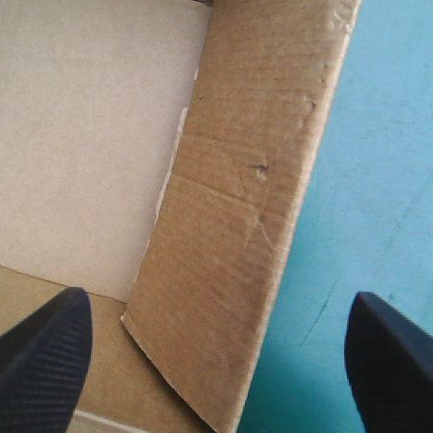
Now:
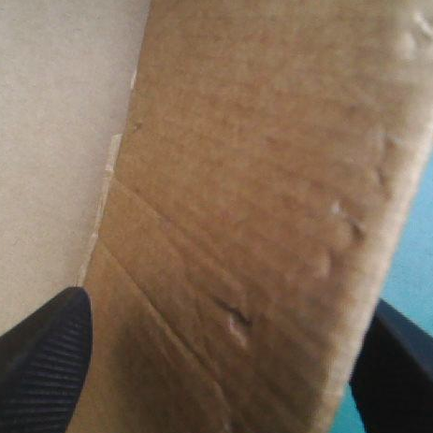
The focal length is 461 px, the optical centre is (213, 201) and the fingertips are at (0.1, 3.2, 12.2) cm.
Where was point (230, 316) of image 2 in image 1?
[257, 169]
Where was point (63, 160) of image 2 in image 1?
[143, 132]
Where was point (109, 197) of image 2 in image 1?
[180, 146]
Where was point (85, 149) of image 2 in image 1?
[157, 125]
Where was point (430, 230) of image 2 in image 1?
[386, 177]
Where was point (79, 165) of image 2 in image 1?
[153, 135]
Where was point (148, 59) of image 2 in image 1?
[206, 59]
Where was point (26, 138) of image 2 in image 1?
[120, 119]
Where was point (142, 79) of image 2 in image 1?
[202, 72]
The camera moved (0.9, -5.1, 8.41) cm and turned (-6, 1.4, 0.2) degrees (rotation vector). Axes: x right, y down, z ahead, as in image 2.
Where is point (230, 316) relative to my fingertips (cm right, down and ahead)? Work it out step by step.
Same point in image 1: (257, 169)
Lens distortion: small
Corrected for the turn = (257, 169) rotated by (6, -1.4, -0.2) degrees = (246, 120)
Shift in y = 120 - 316 = -196 px
Pixels from centre = 120 - 201 = -81 px
Depth = (focal length * move down - pixels from centre * move ahead) / shift = (461 * (-5.1) - (-81) * 8.41) / (-196) = (-2351.1 - (-681.21)) / (-196) = -1669.89 / (-196) = 8.5 cm
Right of the camera = (x - centre x) * depth / focal length = (230 - 213) * 8.5 / 461 = 0.3 cm
Down from the camera = (y - centre y) * depth / focal length = (316 - 201) * 8.5 / 461 = 2.1 cm
Offset = (right, down, depth) - fingertips = (0.3, 2.1, 8.5) - (0.1, 3.2, 12.2) = (0.2, -1.1, -3.7) cm
Would the fingertips close on that exact spot? no
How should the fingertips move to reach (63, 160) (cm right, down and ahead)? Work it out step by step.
Same point in image 1: (143, 132)
Lens distortion: small
Corrected for the turn = (143, 132) rotated by (6, -1.4, -0.2) degrees = (129, 82)
Shift in y = 82 - 160 = -78 px
Pixels from centre = 82 - 201 = -119 px
Depth = (focal length * move down - pixels from centre * move ahead) / shift = (461 * (-5.1) - (-119) * 8.41) / (-78) = (-2351.1 - (-1000.79)) / (-78) = -1350.31 / (-78) = 17.3 cm
Right of the camera = (x - centre x) * depth / focal length = (63 - 213) * 17.3 / 461 = -5.6 cm
Down from the camera = (y - centre y) * depth / focal length = (160 - 201) * 17.3 / 461 = -1.5 cm
Offset = (right, down, depth) - fingertips = (-5.6, -1.5, 17.3) - (0.1, 3.2, 12.2) = (-5.7, -4.7, 5.1) cm
Would the fingertips close on that exact spot? no
